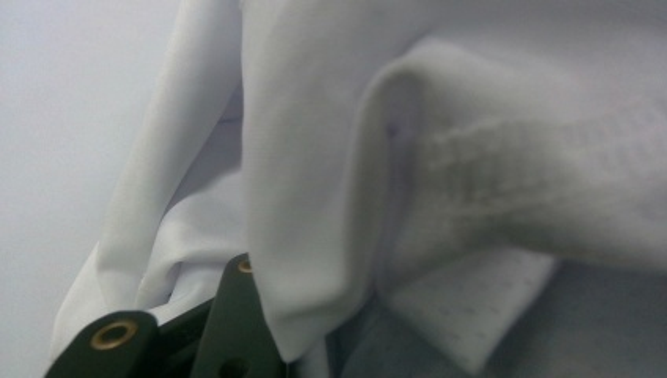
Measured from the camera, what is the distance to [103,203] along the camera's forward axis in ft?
0.426

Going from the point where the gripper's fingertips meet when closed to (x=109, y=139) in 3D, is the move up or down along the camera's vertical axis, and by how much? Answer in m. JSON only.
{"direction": "up", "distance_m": 0.027}

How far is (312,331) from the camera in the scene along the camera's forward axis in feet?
0.195

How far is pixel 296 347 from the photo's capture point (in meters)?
0.059

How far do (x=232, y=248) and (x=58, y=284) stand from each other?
0.229 feet

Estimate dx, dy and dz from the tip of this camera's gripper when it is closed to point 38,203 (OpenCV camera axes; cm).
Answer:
(-12.3, -0.1, 1.7)

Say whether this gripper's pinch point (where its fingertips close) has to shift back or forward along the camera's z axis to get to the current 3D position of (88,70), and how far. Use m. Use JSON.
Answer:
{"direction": "forward", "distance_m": 0.051}

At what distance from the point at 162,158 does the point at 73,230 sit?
0.201 feet

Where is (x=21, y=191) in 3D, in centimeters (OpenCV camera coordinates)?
(-12.1, 0.1, 13.2)

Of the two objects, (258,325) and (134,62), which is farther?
(134,62)

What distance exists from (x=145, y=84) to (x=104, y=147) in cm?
3.7

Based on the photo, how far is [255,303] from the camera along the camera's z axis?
66 mm

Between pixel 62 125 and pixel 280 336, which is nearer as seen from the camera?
pixel 280 336

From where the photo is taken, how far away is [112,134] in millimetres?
145

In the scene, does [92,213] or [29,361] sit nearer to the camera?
[29,361]

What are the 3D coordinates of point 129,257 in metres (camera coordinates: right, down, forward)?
(-0.058, 0.020, 0.097)

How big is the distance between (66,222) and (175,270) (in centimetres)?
6.6

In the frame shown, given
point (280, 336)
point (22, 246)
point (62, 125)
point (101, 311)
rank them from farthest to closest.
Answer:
point (62, 125)
point (22, 246)
point (101, 311)
point (280, 336)

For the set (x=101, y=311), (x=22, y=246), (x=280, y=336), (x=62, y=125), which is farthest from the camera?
(x=62, y=125)

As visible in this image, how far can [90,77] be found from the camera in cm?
16.1

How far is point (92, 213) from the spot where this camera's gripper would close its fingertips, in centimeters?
10.3

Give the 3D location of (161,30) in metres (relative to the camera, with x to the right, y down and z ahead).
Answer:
(-0.090, -0.083, 0.178)

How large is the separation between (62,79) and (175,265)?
0.130 meters

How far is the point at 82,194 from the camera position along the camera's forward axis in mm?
132

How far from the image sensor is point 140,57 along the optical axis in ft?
0.552

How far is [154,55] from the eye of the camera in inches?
6.65

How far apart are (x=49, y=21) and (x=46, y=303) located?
15.3 centimetres
